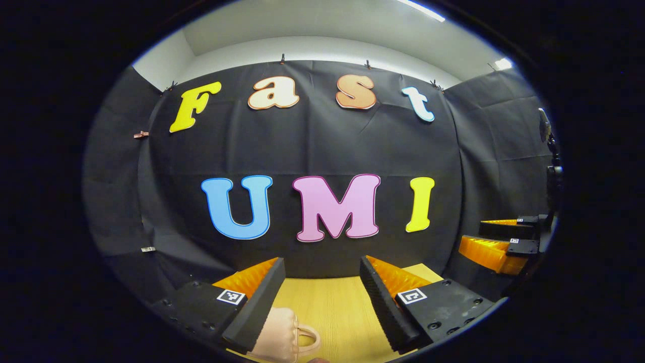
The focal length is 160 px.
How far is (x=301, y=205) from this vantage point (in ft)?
2.07

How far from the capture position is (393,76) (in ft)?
2.06

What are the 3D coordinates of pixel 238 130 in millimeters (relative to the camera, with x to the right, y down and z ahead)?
(-356, -270, 588)

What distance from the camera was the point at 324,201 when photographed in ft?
2.05

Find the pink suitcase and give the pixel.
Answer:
(280, 340)

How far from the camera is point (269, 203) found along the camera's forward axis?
627 millimetres

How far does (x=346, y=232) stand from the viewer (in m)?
0.63

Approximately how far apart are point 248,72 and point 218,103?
0.25 meters

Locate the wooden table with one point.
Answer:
[332, 313]

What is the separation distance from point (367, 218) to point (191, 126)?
3.294 feet

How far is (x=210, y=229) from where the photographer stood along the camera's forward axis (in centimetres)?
62.1

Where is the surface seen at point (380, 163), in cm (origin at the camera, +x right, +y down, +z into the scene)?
(24.3, -10.9, 63.4)

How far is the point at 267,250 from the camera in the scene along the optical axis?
2.123 feet

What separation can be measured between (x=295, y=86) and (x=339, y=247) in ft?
2.75

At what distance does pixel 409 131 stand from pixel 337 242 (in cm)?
65.7

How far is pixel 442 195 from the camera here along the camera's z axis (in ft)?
2.11
